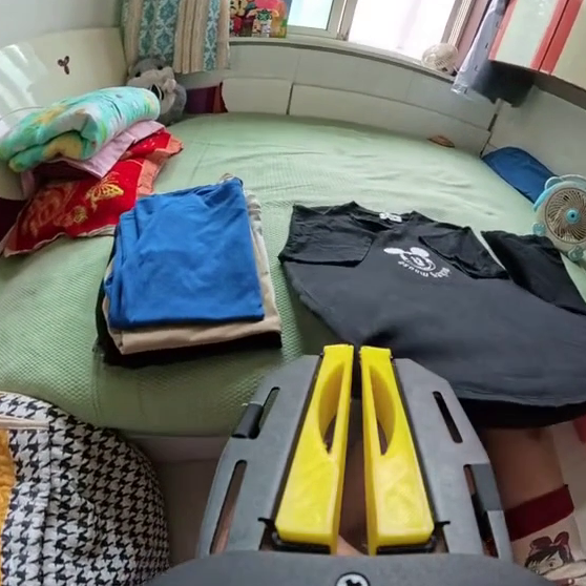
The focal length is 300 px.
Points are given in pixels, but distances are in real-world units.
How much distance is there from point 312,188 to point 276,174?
6.15 inches

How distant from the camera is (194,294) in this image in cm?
46.8

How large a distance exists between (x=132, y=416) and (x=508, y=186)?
194.6cm

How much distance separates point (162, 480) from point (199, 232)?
677 millimetres

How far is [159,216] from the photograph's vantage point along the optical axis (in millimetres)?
544

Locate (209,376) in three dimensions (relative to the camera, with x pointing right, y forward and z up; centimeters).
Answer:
(-13.7, 45.8, -12.7)

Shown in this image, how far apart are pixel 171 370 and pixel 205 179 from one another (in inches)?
28.39

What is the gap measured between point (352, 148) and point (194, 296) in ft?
3.92

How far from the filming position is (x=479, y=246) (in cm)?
76.2

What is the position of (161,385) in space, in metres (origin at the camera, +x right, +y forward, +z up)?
(-0.217, 0.443, -0.136)

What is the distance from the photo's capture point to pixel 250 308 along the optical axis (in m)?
0.49

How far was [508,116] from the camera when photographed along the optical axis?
1.55 m

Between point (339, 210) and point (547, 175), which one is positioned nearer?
point (339, 210)

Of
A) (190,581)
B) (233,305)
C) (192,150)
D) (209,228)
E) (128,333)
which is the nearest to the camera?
(190,581)

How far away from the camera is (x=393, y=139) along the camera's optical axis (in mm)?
1621

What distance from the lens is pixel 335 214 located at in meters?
0.80

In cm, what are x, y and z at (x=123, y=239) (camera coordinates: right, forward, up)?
(-30.3, 49.7, 10.5)

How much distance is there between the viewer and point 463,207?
38.43 inches

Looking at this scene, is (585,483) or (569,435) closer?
(585,483)

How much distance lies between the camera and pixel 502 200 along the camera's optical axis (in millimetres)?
1158

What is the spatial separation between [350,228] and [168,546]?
0.96 meters

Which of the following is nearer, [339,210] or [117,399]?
[117,399]

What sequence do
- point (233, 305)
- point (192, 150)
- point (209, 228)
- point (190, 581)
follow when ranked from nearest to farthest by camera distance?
point (190, 581) < point (233, 305) < point (209, 228) < point (192, 150)
